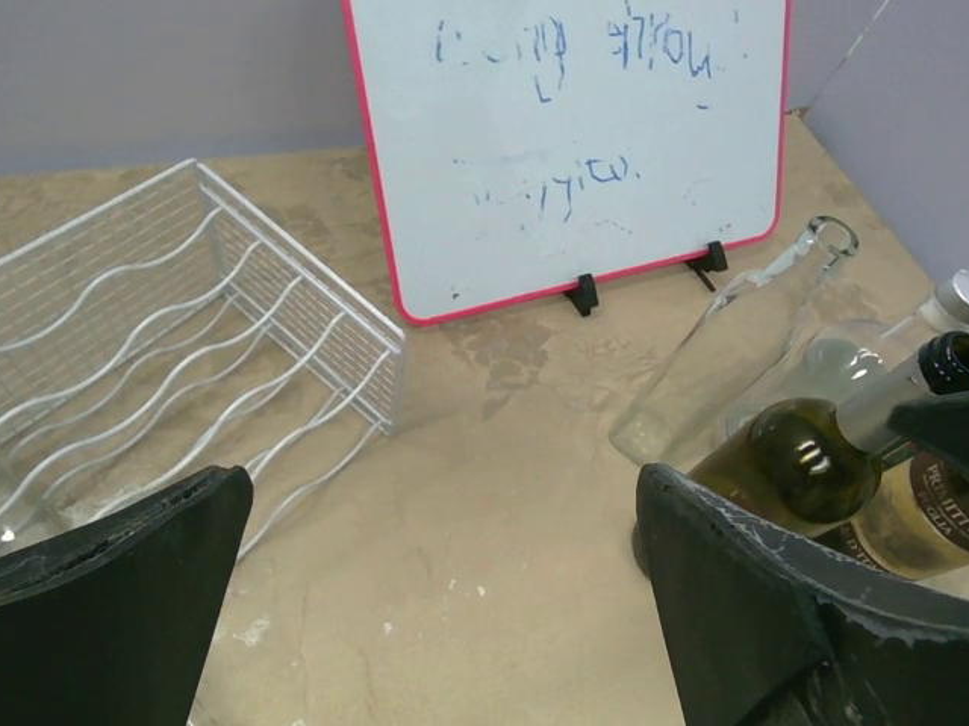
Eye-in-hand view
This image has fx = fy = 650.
Prompt: lateral delta fingertips to the brown label at (942,510)
Measure in centimeters. Tell me briefly.
Response: Around 29.4 centimetres to the right.

Prompt: Is the fingertip distance to the bottle at (738,341) shorter than 80 centimetres?
Response: Yes

Prompt: If we only count the gripper's forward direction, how far is the brown label at (942,510) from the fingertips in centimeters? Tell me briefly.
Response: Approx. 11.9 centimetres.

